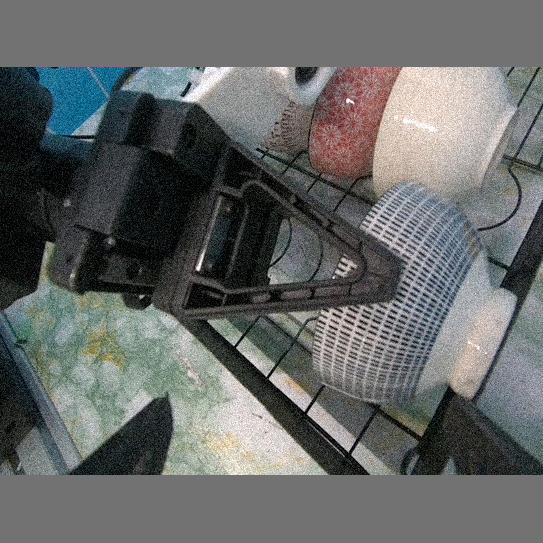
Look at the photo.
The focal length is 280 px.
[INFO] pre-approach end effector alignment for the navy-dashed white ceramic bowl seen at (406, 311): right: 4.3 cm / up: 1.4 cm
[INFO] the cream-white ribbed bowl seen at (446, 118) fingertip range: 17.2 cm
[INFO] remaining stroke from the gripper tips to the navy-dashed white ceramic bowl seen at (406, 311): 3.3 cm
